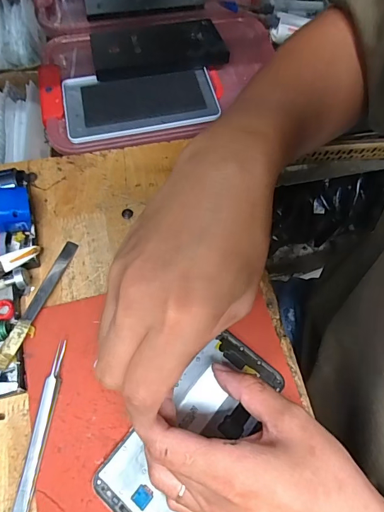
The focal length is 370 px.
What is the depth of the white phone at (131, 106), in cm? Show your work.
Edges: (64, 114), (214, 89)
True size across the line of sight ~ 19.0 cm
Size in pixels = sqrt((214 - 64)**2 + (114 - 89)**2) = 152 px
Distance = focal length * true size / size in pixels = 370 * 19.0 / 152 = 46.2 cm
